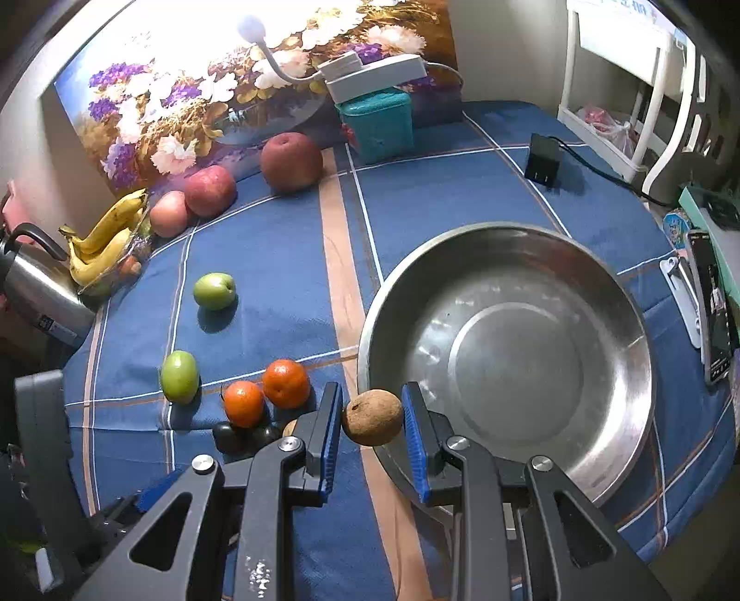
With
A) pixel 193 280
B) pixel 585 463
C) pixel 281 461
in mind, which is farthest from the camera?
pixel 193 280

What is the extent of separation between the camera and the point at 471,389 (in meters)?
0.188

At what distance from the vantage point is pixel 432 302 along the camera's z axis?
217 mm

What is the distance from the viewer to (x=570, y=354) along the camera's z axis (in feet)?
0.594

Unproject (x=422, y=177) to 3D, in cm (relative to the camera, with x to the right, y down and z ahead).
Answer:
(6.0, -15.8, 28.7)

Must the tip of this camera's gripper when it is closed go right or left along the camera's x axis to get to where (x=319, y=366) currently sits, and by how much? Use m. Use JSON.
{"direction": "left", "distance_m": 0.039}

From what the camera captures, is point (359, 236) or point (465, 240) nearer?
point (465, 240)

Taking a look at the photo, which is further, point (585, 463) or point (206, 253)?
point (206, 253)

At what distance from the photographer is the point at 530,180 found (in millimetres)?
264

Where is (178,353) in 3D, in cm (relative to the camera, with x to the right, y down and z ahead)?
(-17.3, 3.3, 21.5)

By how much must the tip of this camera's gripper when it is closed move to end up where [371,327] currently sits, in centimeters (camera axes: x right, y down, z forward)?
(0.1, -3.1, 5.8)

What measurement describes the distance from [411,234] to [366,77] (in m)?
0.192

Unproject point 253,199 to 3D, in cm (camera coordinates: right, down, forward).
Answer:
(-15.2, -15.6, 32.9)

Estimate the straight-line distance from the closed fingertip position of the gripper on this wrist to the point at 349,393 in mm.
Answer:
77

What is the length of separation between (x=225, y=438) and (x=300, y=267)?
16.5 centimetres

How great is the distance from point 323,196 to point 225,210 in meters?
0.149

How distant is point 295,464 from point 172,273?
13.56 inches

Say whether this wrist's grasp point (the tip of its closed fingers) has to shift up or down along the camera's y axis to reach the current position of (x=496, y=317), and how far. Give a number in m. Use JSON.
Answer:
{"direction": "up", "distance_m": 0.037}

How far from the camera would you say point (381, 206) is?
275 mm

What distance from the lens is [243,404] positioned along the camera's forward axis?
184 mm

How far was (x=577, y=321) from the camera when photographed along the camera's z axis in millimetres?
189

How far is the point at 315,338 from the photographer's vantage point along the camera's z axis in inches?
8.85

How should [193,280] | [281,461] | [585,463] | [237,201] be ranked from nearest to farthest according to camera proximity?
1. [281,461]
2. [585,463]
3. [193,280]
4. [237,201]

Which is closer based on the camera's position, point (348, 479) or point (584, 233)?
point (348, 479)

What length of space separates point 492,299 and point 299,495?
7.89 inches

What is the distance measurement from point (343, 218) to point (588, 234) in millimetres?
261

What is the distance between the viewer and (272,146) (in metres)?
0.271
